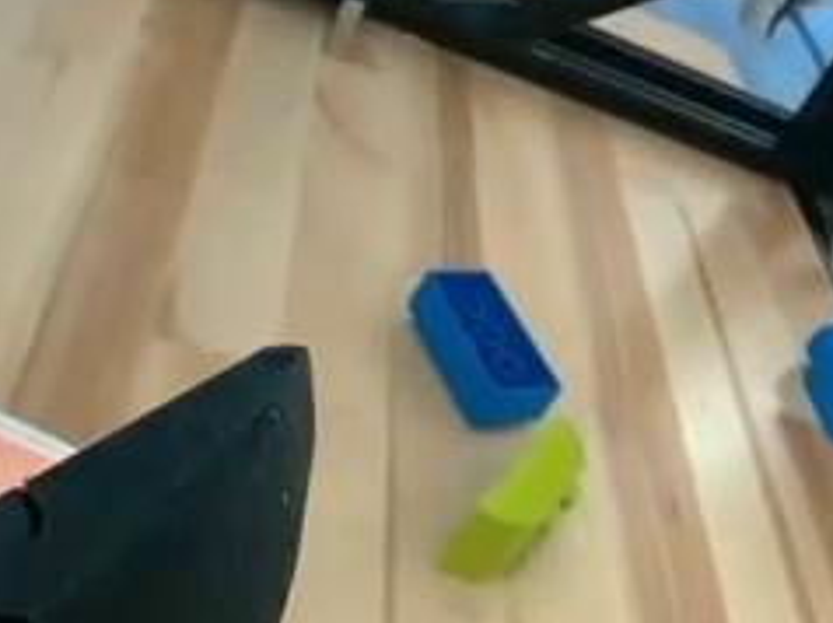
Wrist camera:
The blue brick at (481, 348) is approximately 3.8 cm in width.
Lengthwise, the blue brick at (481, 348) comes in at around 7.0 cm.
